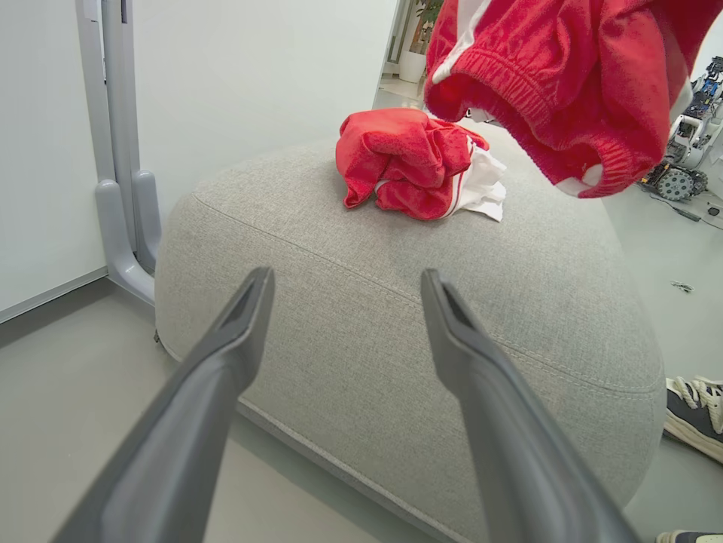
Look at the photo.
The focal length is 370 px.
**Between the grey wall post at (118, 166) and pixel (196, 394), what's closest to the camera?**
pixel (196, 394)

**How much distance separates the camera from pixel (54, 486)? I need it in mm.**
about 396 mm

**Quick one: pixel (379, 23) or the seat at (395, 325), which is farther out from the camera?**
pixel (379, 23)

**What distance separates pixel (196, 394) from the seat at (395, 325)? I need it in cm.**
about 26.1 cm

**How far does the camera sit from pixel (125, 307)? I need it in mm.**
about 641 mm

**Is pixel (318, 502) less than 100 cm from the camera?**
yes

